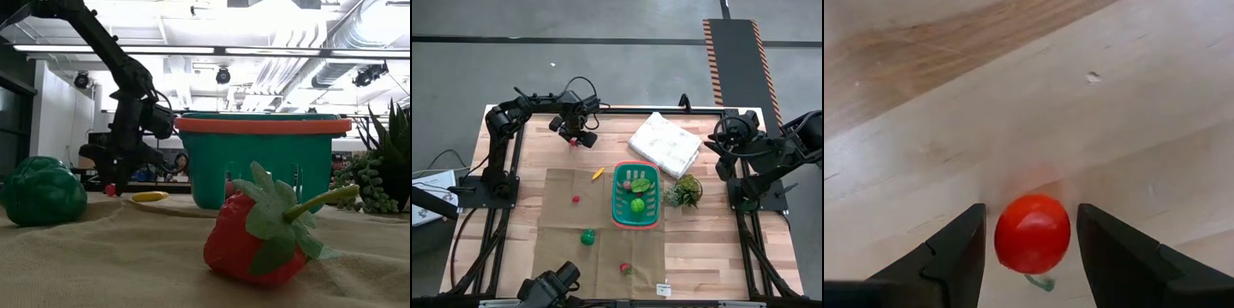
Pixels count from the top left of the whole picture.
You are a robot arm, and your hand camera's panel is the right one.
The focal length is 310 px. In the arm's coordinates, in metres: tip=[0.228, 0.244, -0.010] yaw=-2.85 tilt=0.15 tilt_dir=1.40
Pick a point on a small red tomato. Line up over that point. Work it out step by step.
Small red tomato: pixel (1032, 234)
Going straight down, the gripper lands at: (1037, 220)
Gap right in the picture ≈ -0.001 m
Gap up in the picture ≈ 0.006 m (measured in the arm's xy plane; from this camera angle, the point appears below the landing spot)
Picture right, in the arm's axes = (cos(yaw), sin(yaw)) = (cos(-2.85), sin(-2.85)) = (-0.958, -0.287)
Picture up, in the arm's axes = (-sin(yaw), cos(yaw)) = (0.287, -0.958)
Move = gap right × picture right + gap up × picture up = -0.001 × (-0.958, -0.287) + 0.006 × (0.287, -0.958) = (0.003, -0.005) m
Target = tip + move = (0.228, 0.244) + (0.003, -0.005) = (0.231, 0.239) m
Length of the move = √(0.003² + (-0.005)²) = 0.006 m
Lined up to begin with (within 0.02 m)? 0.006 < 0.02, so yes
